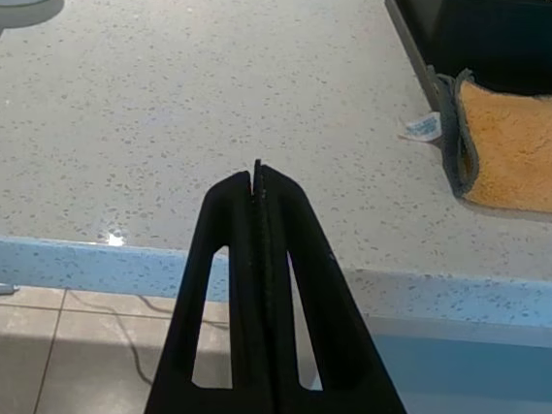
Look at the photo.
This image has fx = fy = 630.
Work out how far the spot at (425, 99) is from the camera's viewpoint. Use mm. The spot at (425, 99) is at a depth of 480 mm.
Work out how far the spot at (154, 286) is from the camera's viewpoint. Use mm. The spot at (154, 286) is at a depth of 351 mm.
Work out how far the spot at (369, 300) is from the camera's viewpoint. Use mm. The spot at (369, 300) is at a depth of 359 mm.
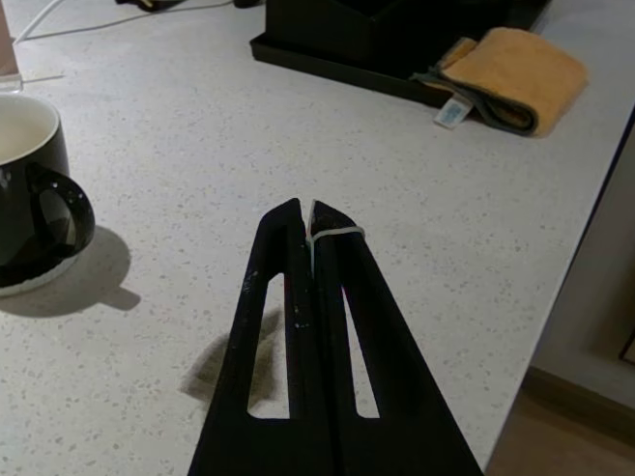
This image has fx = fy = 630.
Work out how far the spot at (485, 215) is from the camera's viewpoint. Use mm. The spot at (485, 215) is at a depth of 476 mm.
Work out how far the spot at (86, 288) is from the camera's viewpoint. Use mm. The spot at (86, 288) is at a depth of 385 mm.
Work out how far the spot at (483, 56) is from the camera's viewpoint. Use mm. The spot at (483, 56) is at a depth of 615 mm.
